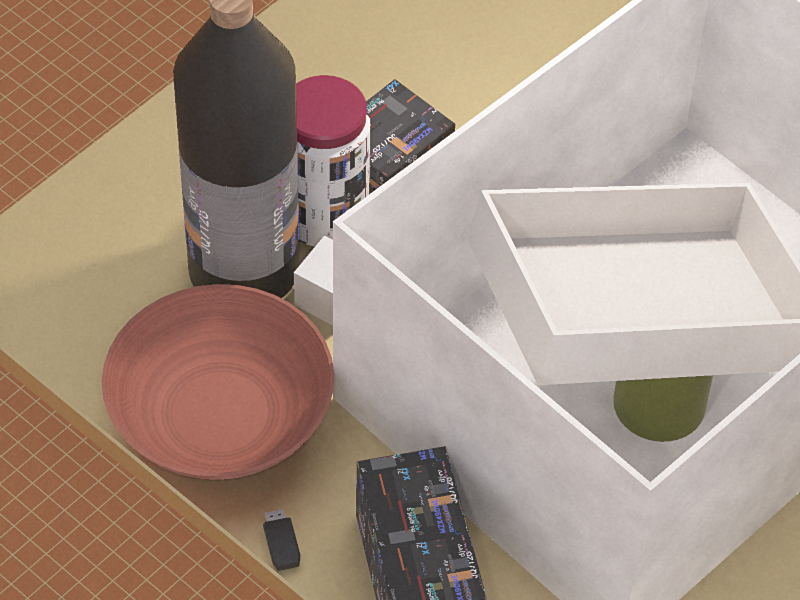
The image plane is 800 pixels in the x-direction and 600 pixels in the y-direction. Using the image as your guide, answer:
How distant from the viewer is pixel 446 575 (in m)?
1.76

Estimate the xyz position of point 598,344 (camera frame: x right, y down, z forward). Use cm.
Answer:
(13.6, 3.1, 174.0)

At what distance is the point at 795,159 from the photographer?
200.6cm

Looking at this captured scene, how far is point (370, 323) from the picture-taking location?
1806 mm

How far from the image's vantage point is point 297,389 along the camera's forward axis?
192.1 cm

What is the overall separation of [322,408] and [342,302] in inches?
3.82

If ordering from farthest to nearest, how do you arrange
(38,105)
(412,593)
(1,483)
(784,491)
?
(38,105) → (1,483) → (784,491) → (412,593)

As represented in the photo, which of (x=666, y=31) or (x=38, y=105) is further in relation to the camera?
(x=38, y=105)

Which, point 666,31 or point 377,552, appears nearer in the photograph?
point 377,552

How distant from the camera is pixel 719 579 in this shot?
184.8cm

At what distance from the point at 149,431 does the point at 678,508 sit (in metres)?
0.43

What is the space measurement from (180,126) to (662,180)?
1.431 ft

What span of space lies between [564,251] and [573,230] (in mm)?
21

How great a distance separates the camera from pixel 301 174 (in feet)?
6.38

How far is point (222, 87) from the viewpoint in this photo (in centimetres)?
178.3

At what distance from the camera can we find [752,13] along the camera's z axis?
193.9 cm

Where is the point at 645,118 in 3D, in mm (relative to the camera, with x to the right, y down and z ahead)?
(196, -145, 2024)
